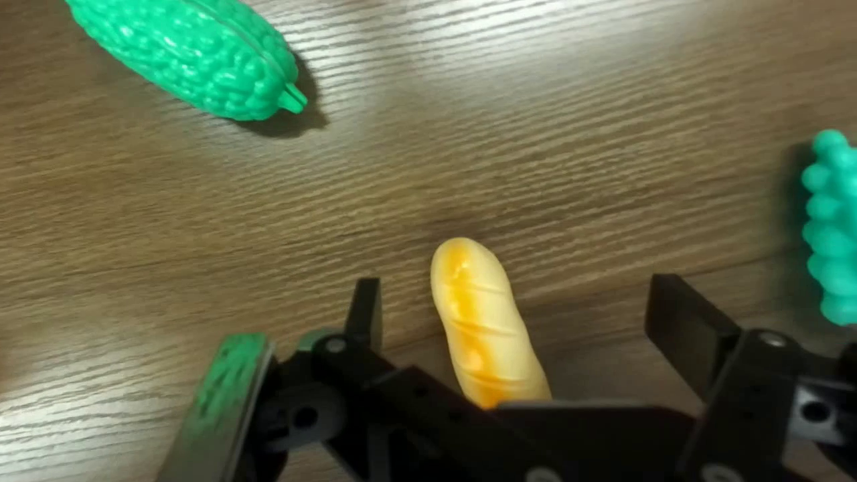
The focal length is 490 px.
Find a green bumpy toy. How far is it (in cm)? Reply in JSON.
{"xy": [828, 178], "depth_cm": 18.4}
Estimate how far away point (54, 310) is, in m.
0.220
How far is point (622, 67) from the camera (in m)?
0.201
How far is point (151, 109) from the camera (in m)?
0.210
